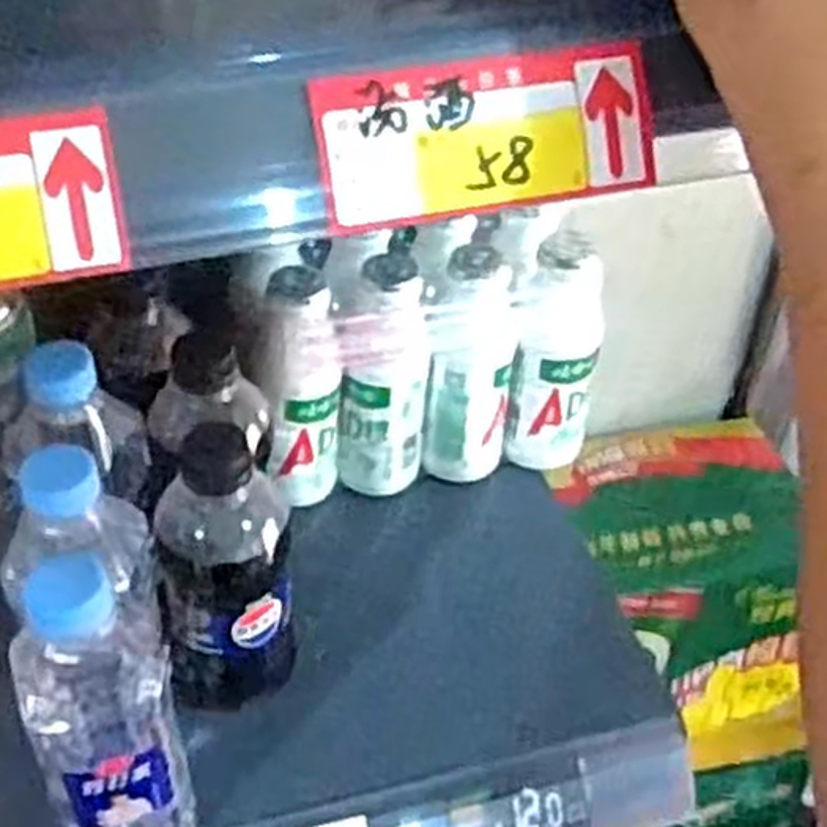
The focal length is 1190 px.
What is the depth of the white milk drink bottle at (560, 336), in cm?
67.4
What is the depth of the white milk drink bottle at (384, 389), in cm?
66.5
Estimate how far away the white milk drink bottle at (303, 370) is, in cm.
65.0
